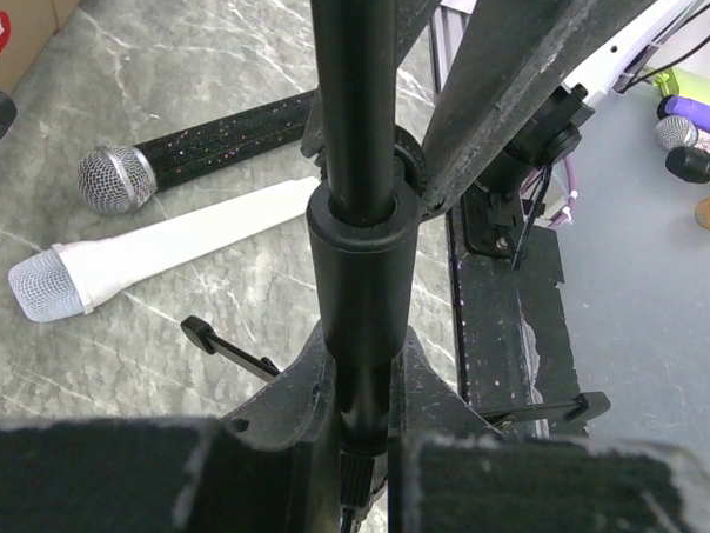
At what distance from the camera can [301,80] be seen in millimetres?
542

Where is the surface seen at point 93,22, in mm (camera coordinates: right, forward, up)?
(-244, 496, 228)

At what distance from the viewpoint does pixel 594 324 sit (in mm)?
495

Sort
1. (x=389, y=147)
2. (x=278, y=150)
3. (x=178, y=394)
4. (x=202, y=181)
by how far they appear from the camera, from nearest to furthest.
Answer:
(x=389, y=147) < (x=178, y=394) < (x=202, y=181) < (x=278, y=150)

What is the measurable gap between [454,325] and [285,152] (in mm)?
227

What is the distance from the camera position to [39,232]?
38.7 centimetres

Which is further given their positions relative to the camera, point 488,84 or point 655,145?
point 655,145

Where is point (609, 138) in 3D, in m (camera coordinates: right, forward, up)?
(0.343, 0.658, 0.173)

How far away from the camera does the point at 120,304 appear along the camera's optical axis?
1.241 feet

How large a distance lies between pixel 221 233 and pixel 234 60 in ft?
0.723

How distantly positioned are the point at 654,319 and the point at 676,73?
0.456 m

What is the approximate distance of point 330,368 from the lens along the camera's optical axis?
105 millimetres

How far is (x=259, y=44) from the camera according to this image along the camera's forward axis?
21.60 inches

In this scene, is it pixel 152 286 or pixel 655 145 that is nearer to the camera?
pixel 152 286

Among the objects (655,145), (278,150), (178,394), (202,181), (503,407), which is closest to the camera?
(178,394)

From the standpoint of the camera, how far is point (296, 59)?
0.556 meters

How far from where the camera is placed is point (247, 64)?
0.530m

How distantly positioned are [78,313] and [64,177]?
4.64 inches

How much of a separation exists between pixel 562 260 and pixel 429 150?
1.500 ft

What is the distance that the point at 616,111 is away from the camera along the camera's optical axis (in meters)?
0.695

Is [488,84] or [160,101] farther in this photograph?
[160,101]

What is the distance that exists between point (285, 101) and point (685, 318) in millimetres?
487

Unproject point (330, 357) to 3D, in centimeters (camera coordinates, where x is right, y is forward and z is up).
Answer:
(-0.5, 11.1, -2.0)
